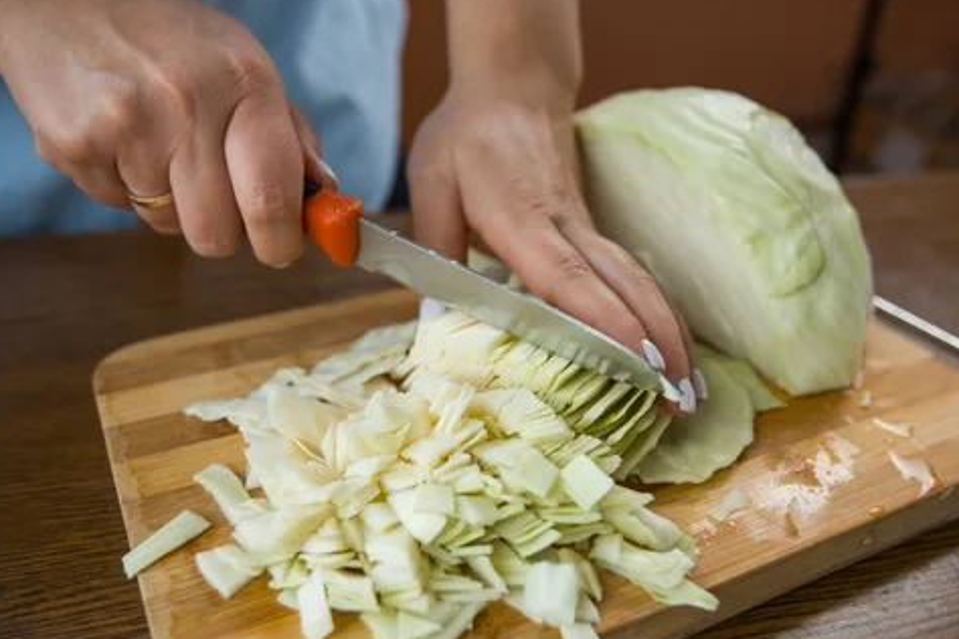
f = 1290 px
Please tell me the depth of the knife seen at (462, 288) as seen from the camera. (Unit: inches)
About 23 in.
